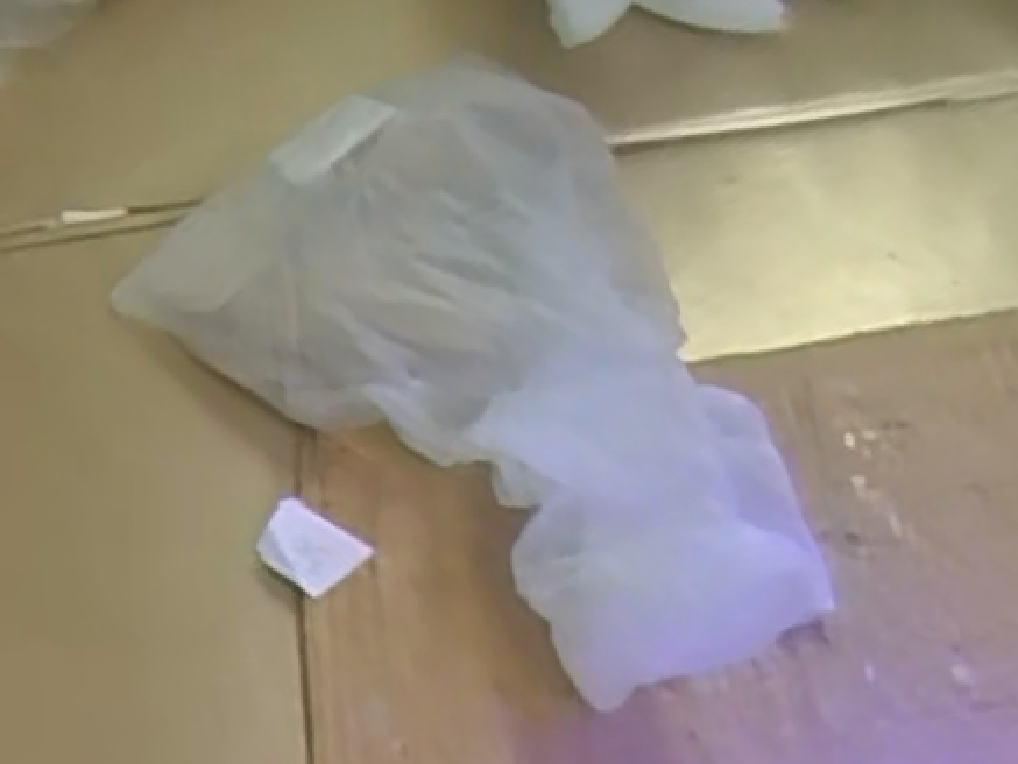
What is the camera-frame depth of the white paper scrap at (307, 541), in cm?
41.2
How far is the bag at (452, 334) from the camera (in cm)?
41.9
